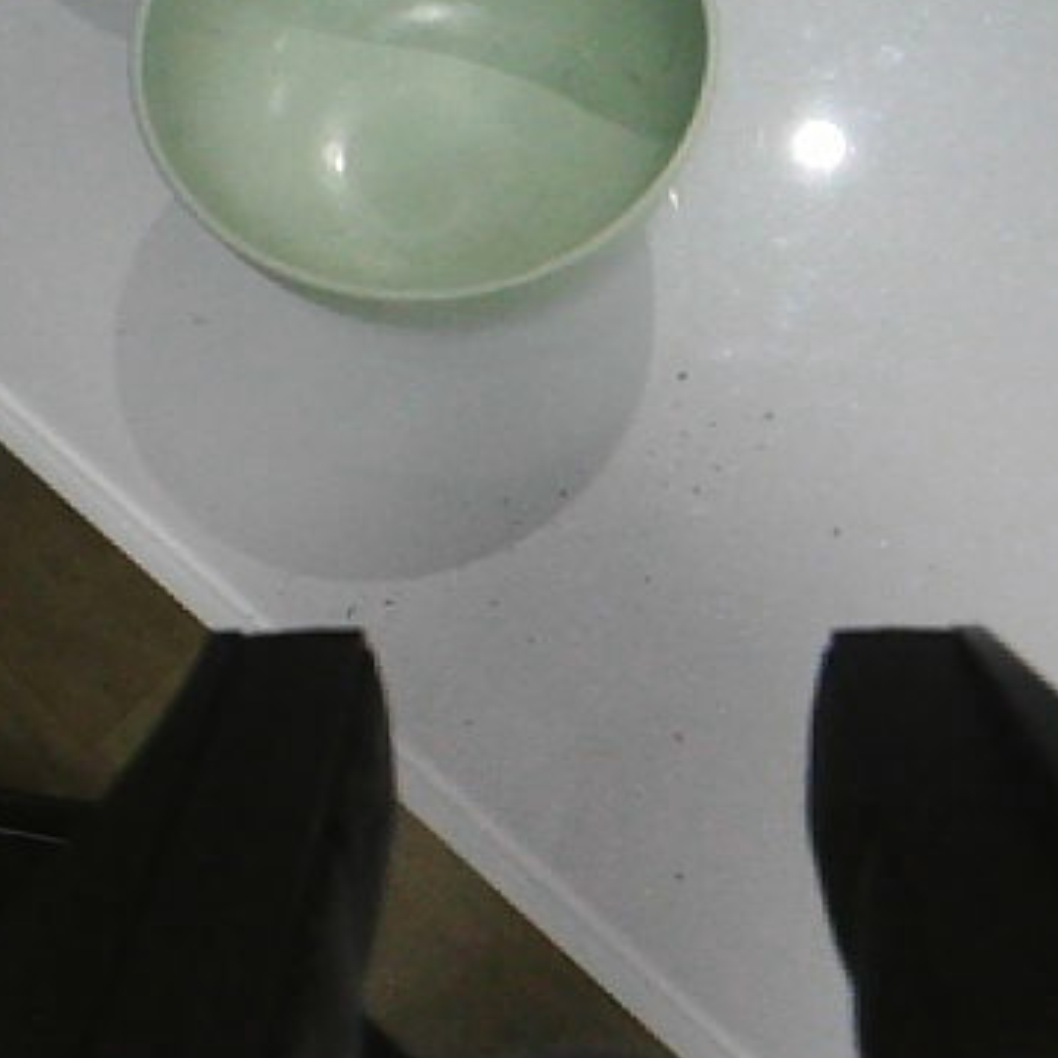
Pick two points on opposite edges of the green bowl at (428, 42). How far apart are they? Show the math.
Actual size ~ 12.9 cm
Edges: (137, 54), (708, 54)
Size in pixels = 708 - 137 = 571 px
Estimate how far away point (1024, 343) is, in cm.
36.8
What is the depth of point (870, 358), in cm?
36.6
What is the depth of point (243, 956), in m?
0.077
